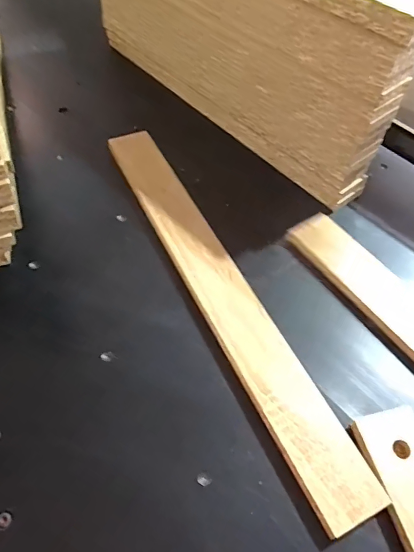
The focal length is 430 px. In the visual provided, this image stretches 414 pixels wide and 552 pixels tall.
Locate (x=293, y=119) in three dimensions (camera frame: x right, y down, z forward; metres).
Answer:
(0.099, -0.179, 0.490)

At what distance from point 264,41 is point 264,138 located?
10.5 cm

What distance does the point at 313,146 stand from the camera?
48.4 centimetres

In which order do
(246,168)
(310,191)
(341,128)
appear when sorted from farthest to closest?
1. (246,168)
2. (310,191)
3. (341,128)

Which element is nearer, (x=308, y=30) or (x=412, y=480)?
(x=412, y=480)

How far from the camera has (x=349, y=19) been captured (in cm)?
39.1

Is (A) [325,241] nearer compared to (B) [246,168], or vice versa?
(A) [325,241]

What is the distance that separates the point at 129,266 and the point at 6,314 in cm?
12.6

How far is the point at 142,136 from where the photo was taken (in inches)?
20.80

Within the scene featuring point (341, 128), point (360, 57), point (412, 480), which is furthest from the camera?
point (341, 128)

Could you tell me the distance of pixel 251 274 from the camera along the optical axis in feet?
1.470

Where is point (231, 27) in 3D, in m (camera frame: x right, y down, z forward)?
(0.030, -0.297, 0.512)

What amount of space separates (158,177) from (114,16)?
35.8cm

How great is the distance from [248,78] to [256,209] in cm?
49.7

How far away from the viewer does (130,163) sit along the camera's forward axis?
0.498 metres

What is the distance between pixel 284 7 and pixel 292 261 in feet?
0.859

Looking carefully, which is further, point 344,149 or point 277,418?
point 344,149

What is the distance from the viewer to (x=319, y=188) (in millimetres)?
505

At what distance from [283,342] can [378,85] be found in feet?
0.832

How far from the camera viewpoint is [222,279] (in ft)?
1.359

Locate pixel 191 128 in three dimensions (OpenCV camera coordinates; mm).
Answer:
(-35, -329, 952)

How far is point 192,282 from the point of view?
416 millimetres

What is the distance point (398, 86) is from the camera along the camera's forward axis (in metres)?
0.414
